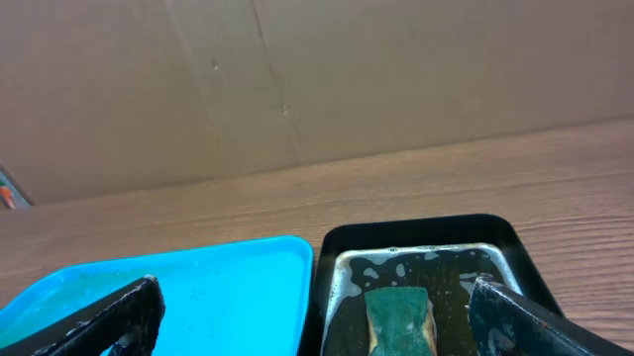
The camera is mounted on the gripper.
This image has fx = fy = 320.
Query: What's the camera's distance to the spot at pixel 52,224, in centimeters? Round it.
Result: The range from the camera to the spot at pixel 52,224 is 68 centimeters.
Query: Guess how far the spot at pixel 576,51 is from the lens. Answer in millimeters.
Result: The depth of the spot at pixel 576,51 is 490 millimeters.
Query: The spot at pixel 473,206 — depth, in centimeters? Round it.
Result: From the lens, the spot at pixel 473,206 is about 41 centimeters away.
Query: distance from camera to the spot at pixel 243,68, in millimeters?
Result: From the viewpoint of this photo, the spot at pixel 243,68 is 578 millimeters away.
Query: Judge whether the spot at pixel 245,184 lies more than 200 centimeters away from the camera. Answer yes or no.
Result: No.
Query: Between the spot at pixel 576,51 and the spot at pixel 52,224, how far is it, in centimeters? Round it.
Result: The straight-line distance between the spot at pixel 52,224 and the spot at pixel 576,51 is 103 centimeters.
